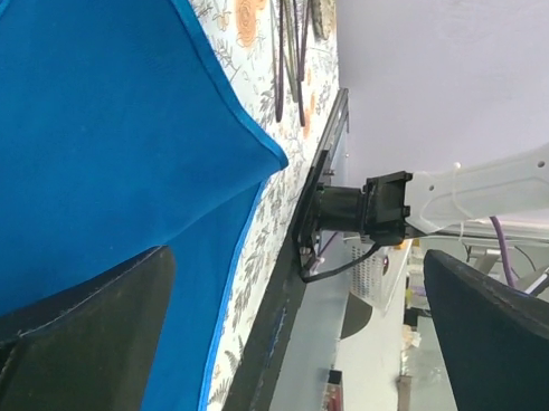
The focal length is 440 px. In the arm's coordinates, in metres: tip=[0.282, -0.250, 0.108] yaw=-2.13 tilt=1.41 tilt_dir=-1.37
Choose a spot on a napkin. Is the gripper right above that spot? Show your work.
Napkin: pixel (75, 101)
Spot straight below the gripper: (82, 243)
Offset right in the picture ≈ -0.002 m
Offset up in the picture ≈ 0.053 m
Picture right, in the arm's axes = (cos(yaw), sin(yaw)) = (cos(-2.13), sin(-2.13)) = (-0.531, -0.848)
Picture up, in the arm's axes = (-sin(yaw), cos(yaw)) = (0.848, -0.531)
Move = offset right × picture right + offset up × picture up = -0.002 × (-0.531, -0.848) + 0.053 × (0.848, -0.531) = (0.046, -0.026) m
Goal = tip + move = (0.282, -0.250) + (0.046, -0.026) = (0.328, -0.276) m
Length of the move = √(0.046² + (-0.026)²) = 0.053 m
Lined up (within 0.02 m)? 0.053 ≥ 0.02, so no
